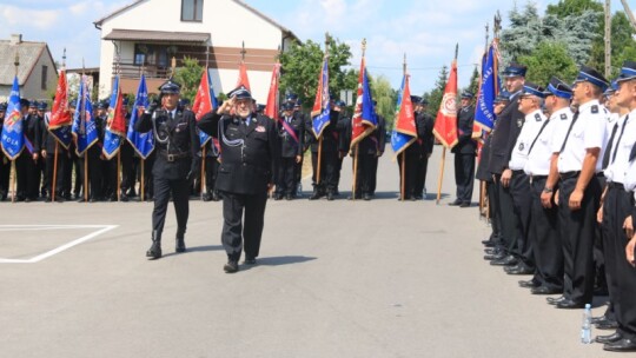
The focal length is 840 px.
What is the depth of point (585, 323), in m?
6.660
